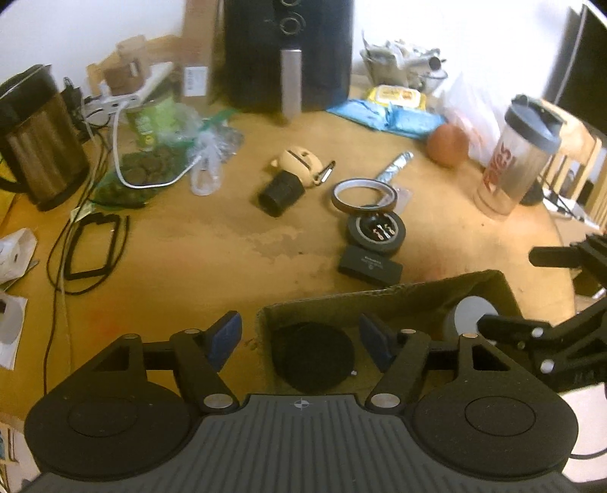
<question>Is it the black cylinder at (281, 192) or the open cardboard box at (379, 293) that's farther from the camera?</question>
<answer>black cylinder</answer>
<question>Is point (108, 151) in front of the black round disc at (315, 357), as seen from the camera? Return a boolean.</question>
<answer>False</answer>
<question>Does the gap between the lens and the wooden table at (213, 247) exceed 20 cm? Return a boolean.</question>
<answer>True</answer>
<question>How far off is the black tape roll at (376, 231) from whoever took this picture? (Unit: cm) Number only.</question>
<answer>32.2</answer>
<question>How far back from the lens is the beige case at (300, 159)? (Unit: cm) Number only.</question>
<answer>36.5</answer>
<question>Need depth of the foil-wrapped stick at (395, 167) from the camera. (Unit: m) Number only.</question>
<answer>0.410</answer>
